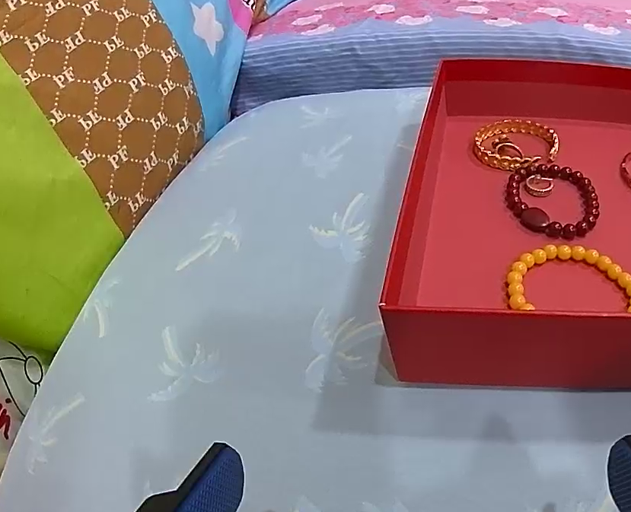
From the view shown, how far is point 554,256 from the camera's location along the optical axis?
0.211 metres

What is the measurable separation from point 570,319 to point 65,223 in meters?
0.307

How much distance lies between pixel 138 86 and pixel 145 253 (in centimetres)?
14.0

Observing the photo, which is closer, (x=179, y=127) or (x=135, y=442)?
(x=135, y=442)

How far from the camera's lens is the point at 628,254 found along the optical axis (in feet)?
0.666

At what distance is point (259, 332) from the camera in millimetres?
231

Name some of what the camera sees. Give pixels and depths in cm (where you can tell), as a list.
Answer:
- monkey-print cushion [3,65]
- round table [239,301]: 25.0 cm
- gold chain [517,141]

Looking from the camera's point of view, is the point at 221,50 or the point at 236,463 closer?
the point at 236,463

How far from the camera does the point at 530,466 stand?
0.478 ft

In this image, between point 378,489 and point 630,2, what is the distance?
2.162 feet

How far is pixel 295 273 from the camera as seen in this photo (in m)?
0.255

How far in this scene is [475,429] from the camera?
16.4 centimetres

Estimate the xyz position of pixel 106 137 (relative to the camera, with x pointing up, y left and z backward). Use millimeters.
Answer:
(90, 160, -322)

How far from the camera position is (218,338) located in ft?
0.770

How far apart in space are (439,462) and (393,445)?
0.77 inches

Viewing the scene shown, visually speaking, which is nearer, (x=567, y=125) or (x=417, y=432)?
(x=417, y=432)

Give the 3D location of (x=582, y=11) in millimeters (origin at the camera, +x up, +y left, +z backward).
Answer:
(302, -290, -431)

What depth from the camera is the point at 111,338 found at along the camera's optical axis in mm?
256
